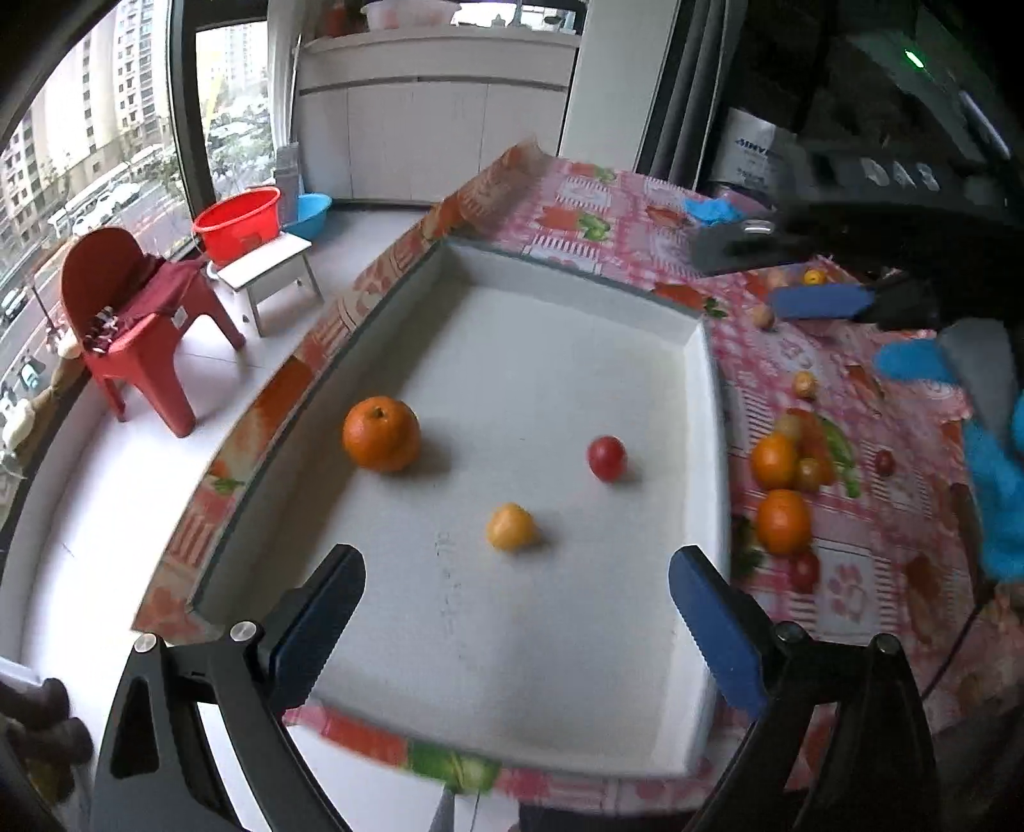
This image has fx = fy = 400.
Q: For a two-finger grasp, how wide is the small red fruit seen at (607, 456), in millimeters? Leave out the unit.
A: 21
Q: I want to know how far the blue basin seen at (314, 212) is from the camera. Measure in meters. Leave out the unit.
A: 1.306
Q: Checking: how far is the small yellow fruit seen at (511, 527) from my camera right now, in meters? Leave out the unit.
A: 0.170
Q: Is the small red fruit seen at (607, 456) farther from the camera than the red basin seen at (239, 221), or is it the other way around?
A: red basin
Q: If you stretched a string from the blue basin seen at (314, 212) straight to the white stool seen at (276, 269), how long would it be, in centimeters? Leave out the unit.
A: 56.3
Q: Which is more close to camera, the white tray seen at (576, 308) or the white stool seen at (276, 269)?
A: white tray
